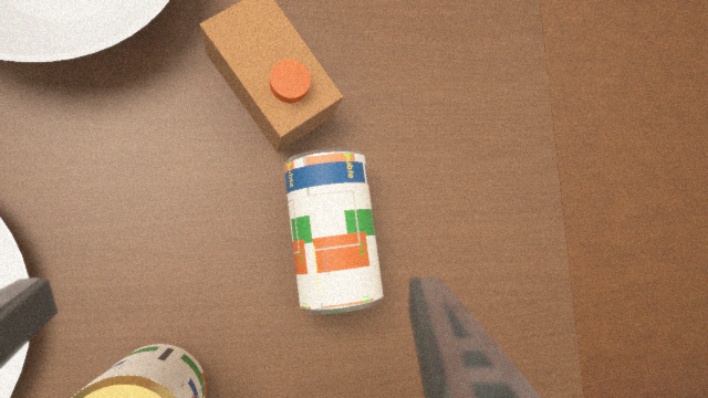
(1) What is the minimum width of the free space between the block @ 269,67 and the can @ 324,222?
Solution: 14 mm
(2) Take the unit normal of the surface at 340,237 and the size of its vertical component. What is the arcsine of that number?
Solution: 88°
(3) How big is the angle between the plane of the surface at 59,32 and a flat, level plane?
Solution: 40°
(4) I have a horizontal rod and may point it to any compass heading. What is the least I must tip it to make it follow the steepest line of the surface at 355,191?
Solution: 30°
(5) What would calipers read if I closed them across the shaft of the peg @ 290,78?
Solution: 30 mm
